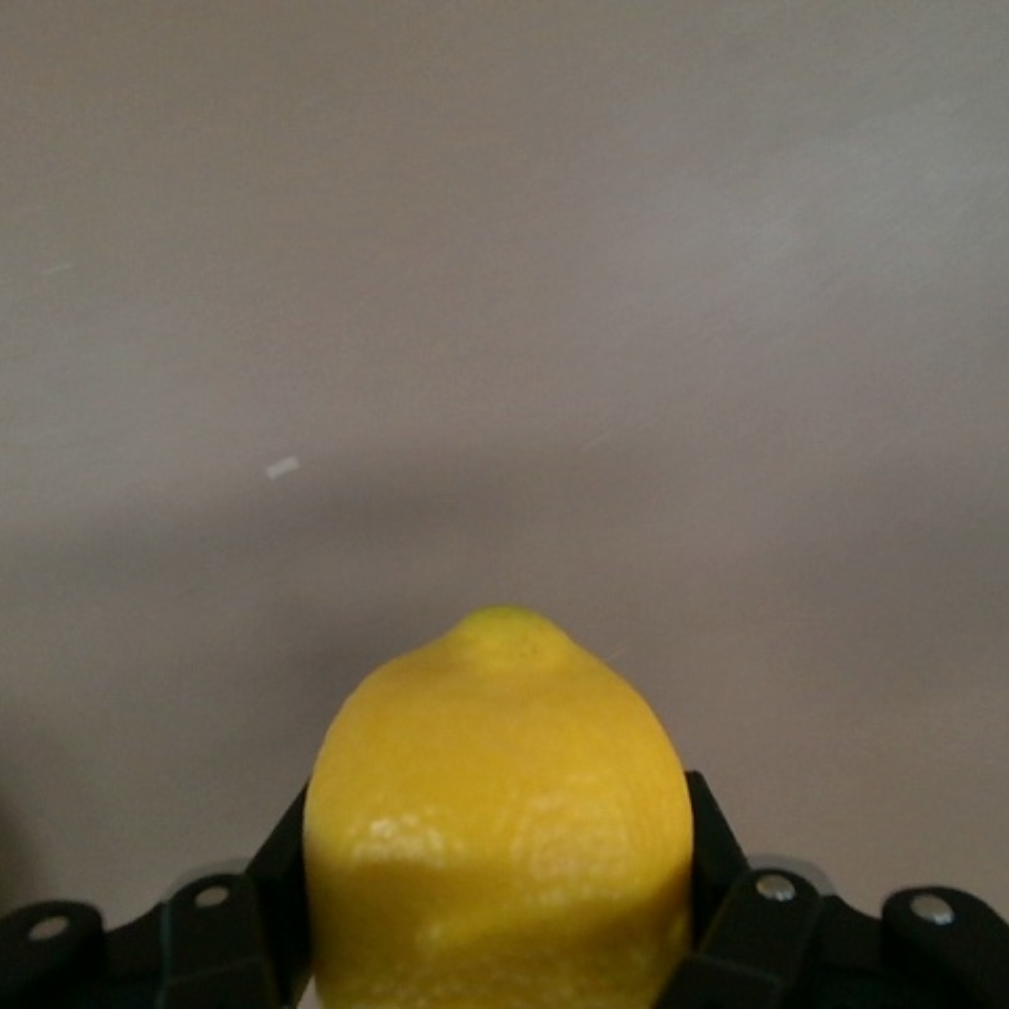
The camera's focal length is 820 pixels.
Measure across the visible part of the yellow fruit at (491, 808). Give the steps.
Physical size ≈ 5.7 cm
Endpoints: (305, 808), (688, 808)
Size in pixels = 688 - 305 = 383 px
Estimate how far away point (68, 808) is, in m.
0.33
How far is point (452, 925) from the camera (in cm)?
10.4
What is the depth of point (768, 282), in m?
0.29
